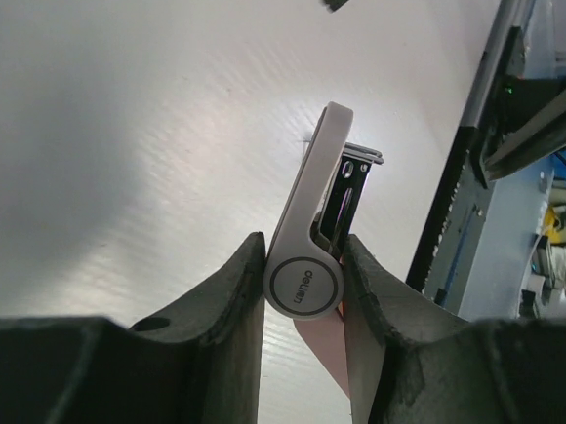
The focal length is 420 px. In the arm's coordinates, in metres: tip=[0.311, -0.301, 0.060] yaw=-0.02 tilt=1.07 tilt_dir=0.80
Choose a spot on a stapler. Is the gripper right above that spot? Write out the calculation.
Stapler: pixel (302, 275)
Where the gripper would land: (210, 220)
Offset right in the picture: about -0.018 m (as if seen from straight overhead; perspective puts the point's pixel right of the landing spot)
Offset up in the picture: about -0.003 m
Picture right, in the arm's axes = (cos(yaw), sin(yaw)) = (cos(-0.02), sin(-0.02)) = (1.000, -0.020)
Picture up, in the arm's axes = (-sin(yaw), cos(yaw)) = (0.020, 1.000)
Move = offset right * picture right + offset up * picture up = -0.018 * (1.000, -0.020) + (-0.003) * (0.020, 1.000) = (-0.018, -0.003) m
Target = tip + move = (0.311, -0.301) + (-0.018, -0.003) = (0.293, -0.304) m
Distance to move = sqrt((-0.018)^2 + (-0.003)^2) = 0.018 m
Lined up (within 0.02 m)? 0.018 < 0.02, so yes
